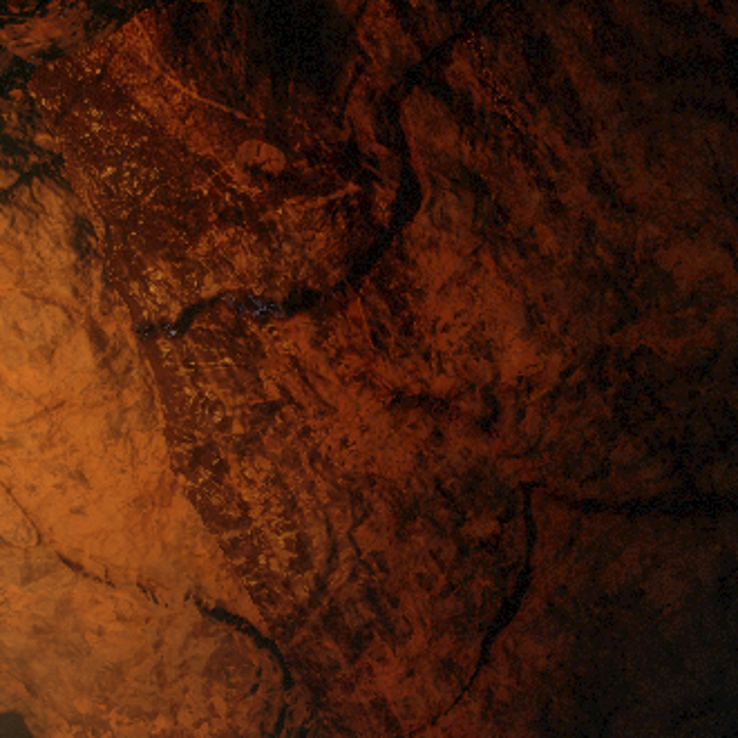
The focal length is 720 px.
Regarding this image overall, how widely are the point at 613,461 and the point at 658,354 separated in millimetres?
572

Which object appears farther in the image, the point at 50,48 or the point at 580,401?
the point at 580,401

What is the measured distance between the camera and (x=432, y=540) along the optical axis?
11.3ft

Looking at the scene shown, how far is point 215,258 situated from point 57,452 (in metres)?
1.28

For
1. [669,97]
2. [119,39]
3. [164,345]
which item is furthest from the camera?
[164,345]

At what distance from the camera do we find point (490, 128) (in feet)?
10.5

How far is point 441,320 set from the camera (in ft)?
10.8

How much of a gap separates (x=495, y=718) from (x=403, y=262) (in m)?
2.25

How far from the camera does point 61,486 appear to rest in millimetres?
3705

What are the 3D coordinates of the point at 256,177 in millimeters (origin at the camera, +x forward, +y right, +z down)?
(3169, -455, -774)

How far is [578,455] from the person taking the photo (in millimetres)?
3430

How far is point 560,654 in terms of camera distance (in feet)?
11.3

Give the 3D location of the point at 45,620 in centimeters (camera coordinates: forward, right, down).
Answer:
(391, -175, 138)

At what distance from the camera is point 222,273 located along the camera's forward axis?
335 centimetres

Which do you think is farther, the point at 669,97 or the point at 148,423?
the point at 148,423

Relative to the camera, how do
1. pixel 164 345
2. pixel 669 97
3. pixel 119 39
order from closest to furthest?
pixel 119 39
pixel 669 97
pixel 164 345

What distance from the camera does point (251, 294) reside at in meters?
3.33

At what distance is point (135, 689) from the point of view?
3.80 m

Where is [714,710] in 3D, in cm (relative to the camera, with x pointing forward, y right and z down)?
(348, 185, 182)

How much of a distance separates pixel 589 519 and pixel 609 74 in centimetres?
204

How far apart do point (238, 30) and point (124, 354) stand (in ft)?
4.97

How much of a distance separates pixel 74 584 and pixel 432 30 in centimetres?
319
